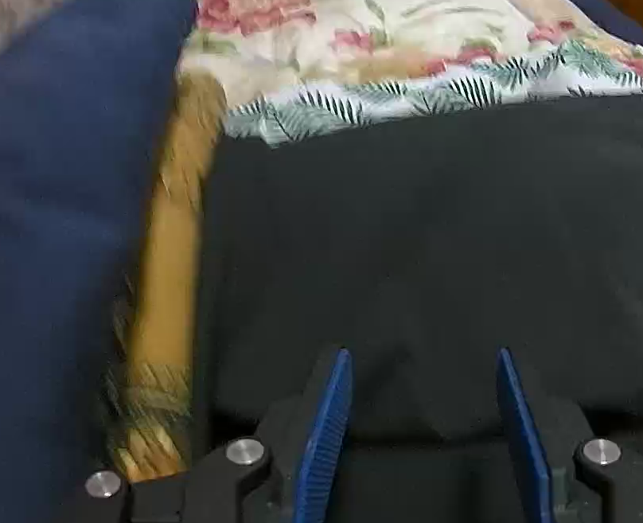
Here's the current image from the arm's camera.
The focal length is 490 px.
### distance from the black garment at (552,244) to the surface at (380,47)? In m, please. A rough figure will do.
approximately 0.72 m

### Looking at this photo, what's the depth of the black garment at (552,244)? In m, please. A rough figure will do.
approximately 0.19 m

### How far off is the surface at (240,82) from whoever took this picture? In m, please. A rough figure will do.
approximately 0.76 m

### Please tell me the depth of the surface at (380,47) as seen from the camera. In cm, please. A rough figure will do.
approximately 80 cm

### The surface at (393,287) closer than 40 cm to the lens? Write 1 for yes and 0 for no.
1

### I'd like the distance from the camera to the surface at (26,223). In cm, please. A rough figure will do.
approximately 12 cm

